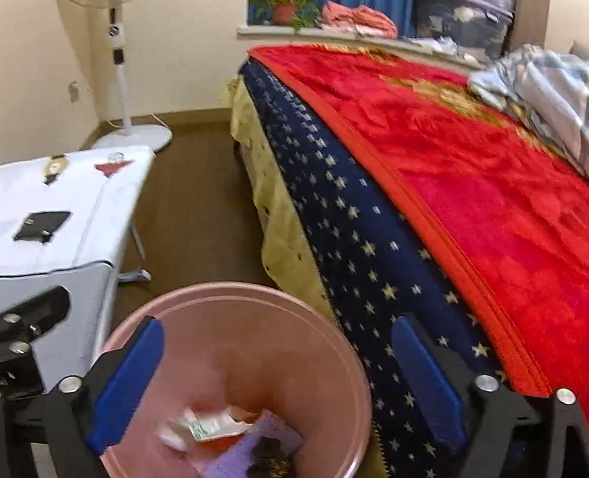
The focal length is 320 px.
Q: Calculate the distance from the surface at (x=390, y=386) to the surface at (x=111, y=427). Report lengths in centimeters. No need to be exact.
A: 20 centimeters
Q: Check which of the surface at (x=244, y=384) and the surface at (x=396, y=118) is farther from the camera.
A: the surface at (x=244, y=384)
Q: What depth would a depth sensor at the camera report for the surface at (x=141, y=107)? Report lengths in centimeters. No need to be exact.
A: 135 centimeters
Q: Please report the distance between the lens and the surface at (x=247, y=71). Report lengths in centimeters. No need to be exact.
A: 81 centimeters
Q: If I'm looking through this camera, how far away is the surface at (x=390, y=386)? Report lengths in centimeters. No need to be exact.
A: 21 centimeters
Q: How much farther from the viewer is the surface at (x=173, y=43) than the surface at (x=111, y=427)? Report lengths in centimeters. No need to be exact.
A: 114 centimeters
